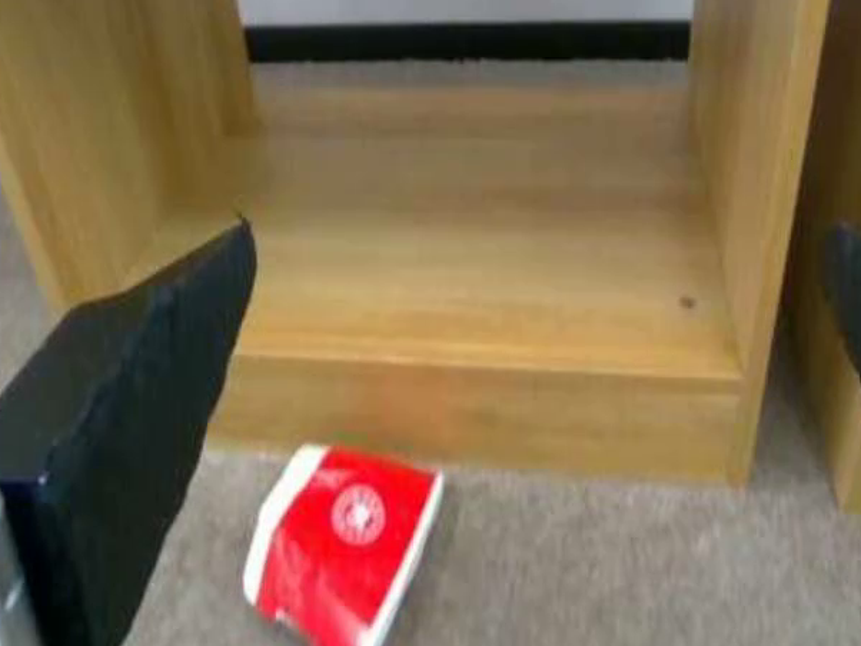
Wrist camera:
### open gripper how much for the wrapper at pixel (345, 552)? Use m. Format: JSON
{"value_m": 0.117}

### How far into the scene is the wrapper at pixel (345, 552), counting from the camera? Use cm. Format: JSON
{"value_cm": 50.7}

